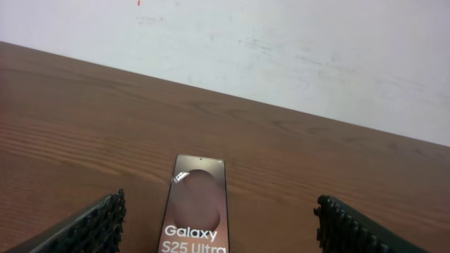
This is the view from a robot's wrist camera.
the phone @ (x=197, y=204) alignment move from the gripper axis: Left by 0.038 meters; down by 0.147 meters.
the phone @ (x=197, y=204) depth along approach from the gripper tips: 0.150 meters.
